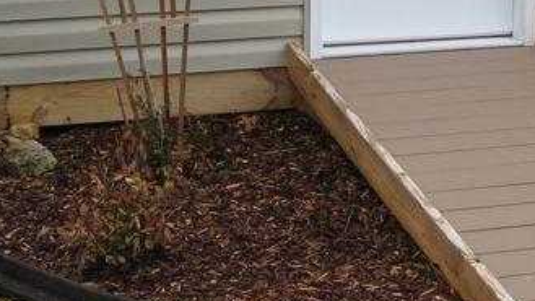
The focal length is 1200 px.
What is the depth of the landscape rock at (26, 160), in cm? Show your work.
Opposite edges: (3, 160), (57, 161)
Real span ≈ 20.7 cm
Apparent span = √((57 − 3)² + (161 − 160)²) = 54 px
Depth = focal length × real span / apparent span = 1200 × 20.7 / 54 = 460.0 cm
